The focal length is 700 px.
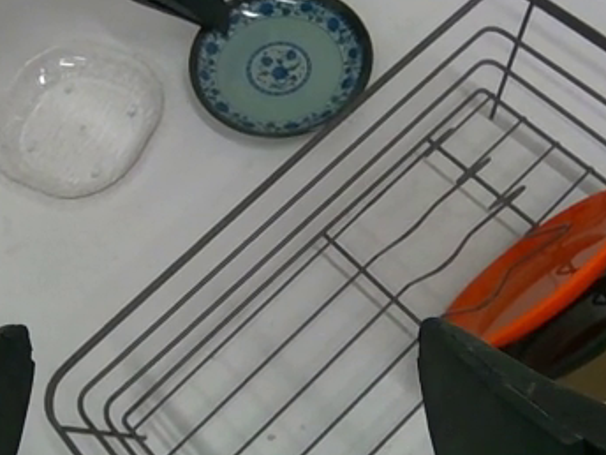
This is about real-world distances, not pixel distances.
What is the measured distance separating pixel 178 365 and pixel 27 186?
201 mm

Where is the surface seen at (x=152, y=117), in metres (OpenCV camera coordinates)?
(-0.126, -0.091, 0.573)

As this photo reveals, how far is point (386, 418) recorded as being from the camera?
0.474 m

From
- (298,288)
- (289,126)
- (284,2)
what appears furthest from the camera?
(284,2)

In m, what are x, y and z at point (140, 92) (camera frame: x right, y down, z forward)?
(-0.138, -0.114, 0.584)

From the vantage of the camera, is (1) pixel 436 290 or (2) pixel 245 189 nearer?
(1) pixel 436 290

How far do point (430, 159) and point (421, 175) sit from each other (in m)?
0.015

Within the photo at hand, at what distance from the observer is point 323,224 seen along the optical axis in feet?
1.739

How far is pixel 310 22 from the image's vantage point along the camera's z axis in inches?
23.43

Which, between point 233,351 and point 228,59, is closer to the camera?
point 233,351

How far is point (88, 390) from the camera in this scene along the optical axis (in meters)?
0.488

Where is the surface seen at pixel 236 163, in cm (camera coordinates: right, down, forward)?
(-5.3, -5.1, 55.4)

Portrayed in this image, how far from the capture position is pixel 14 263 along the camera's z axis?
529 mm

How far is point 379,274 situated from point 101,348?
8.30 inches

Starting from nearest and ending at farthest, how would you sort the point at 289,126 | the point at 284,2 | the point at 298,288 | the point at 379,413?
the point at 379,413, the point at 298,288, the point at 289,126, the point at 284,2

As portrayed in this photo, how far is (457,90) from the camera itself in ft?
1.869

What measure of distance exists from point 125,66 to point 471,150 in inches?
11.68

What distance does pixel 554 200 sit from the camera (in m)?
0.529

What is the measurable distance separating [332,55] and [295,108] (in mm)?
57

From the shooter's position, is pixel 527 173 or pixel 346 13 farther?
pixel 346 13

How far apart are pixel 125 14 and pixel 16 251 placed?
23.5 centimetres

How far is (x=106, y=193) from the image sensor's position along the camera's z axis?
21.64 inches

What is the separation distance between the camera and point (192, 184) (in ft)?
1.800
